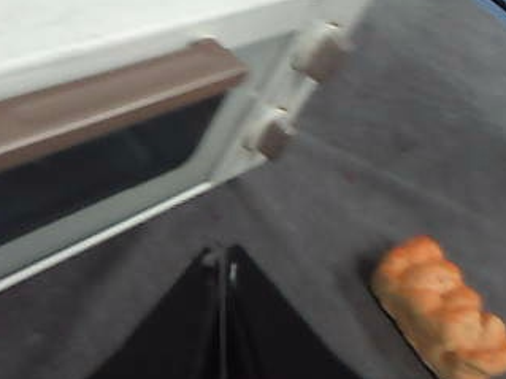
**Would you mind estimating how wide the lumpy orange-tan bread bun is (cm)? Just the number.**
5.6

**Can you estimate how far the lumpy orange-tan bread bun @ (462, 341) is from the handle @ (8, 133) (cm)? Just the number.**
34.6

**Looking at this photo, what's the depth of the handle (cm)? Just the number.**
25.0

**I'd like the distance from the camera to the lumpy orange-tan bread bun. Use cm. Just the number.**
46.6

